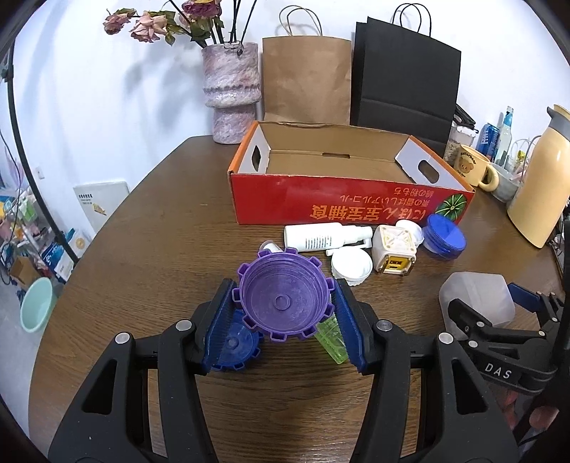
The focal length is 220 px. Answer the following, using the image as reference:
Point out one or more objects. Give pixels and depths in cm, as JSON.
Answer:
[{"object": "green spray bottle", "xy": [333, 342], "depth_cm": 13.5}, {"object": "brown bag", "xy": [306, 78], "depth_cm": 40.7}, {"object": "black bag", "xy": [403, 82], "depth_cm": 34.7}, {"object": "blue toothed lid", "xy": [233, 347], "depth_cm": 13.8}, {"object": "red cardboard box", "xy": [349, 208], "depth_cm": 24.1}, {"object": "purple toothed lid", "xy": [283, 297], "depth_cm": 11.3}]

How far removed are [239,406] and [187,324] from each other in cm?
10.1

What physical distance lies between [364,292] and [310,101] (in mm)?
420

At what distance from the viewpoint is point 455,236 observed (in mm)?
211

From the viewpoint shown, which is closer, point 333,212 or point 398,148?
point 333,212

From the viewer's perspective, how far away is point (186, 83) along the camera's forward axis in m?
0.462

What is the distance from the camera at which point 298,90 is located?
1.399ft

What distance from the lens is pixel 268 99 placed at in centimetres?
45.8

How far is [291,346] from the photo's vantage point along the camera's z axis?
15.5 centimetres

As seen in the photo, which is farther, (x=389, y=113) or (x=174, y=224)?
(x=389, y=113)

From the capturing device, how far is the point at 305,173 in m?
0.362

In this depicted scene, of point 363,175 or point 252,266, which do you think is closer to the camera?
point 252,266

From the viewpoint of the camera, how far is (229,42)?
1.011 ft

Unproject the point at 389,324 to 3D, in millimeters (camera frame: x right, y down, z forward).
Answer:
(41, 38, 72)

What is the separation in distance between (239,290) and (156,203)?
267 mm

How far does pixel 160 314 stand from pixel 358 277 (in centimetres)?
18.6

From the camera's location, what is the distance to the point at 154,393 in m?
0.111

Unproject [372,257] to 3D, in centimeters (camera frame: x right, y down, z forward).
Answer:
(9.6, 3.4, 22.2)
